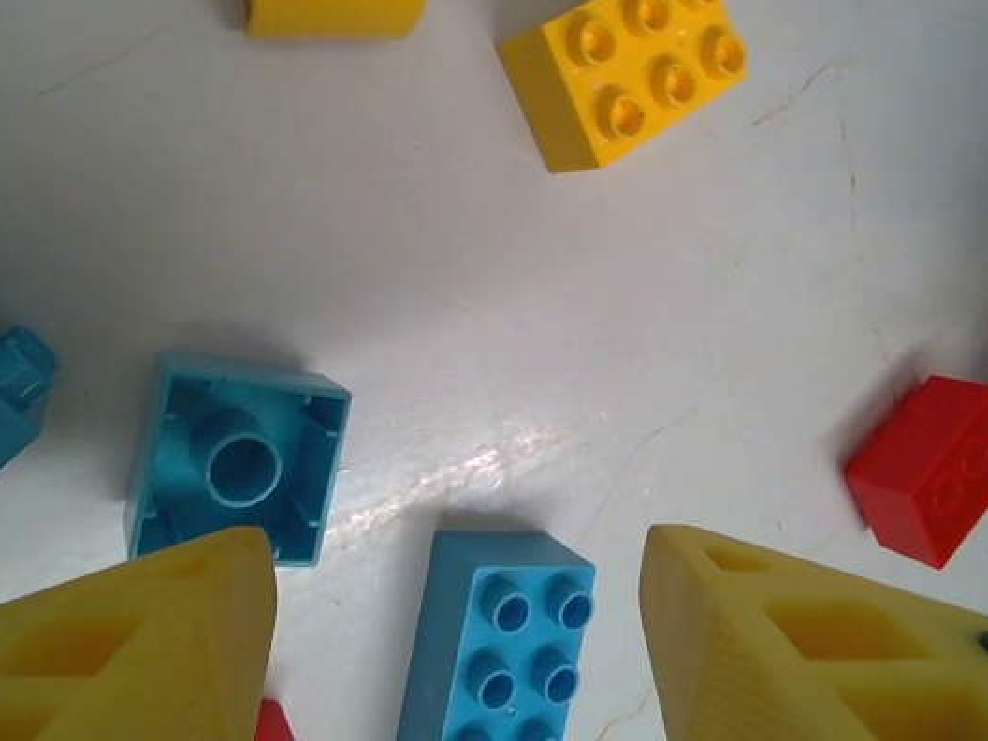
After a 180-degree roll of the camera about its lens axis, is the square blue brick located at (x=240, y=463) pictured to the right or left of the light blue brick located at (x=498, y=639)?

Right

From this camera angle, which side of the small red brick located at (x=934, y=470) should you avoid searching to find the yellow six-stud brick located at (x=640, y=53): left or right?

Right

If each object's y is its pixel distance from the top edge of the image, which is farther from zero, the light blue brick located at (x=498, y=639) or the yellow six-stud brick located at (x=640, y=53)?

The light blue brick

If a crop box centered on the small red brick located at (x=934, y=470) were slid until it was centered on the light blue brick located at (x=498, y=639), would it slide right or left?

Left

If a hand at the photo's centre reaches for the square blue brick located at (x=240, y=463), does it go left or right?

Left

